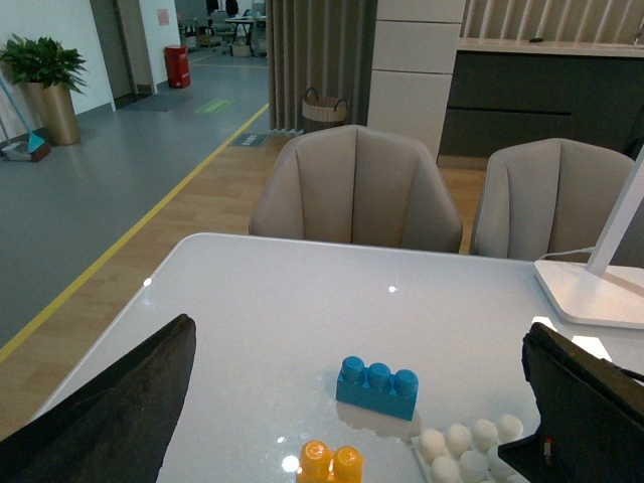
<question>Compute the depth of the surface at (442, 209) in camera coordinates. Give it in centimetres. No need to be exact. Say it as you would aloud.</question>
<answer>Eighty-five centimetres.</answer>
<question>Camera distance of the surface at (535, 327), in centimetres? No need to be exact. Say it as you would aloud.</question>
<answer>Ten centimetres.</answer>
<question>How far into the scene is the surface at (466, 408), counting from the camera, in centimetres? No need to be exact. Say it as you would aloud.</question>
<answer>Fifty centimetres.</answer>
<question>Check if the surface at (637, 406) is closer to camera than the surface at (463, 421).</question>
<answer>Yes.</answer>
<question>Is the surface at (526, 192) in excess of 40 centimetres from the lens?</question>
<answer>Yes.</answer>
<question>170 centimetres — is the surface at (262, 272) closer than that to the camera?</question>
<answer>Yes.</answer>
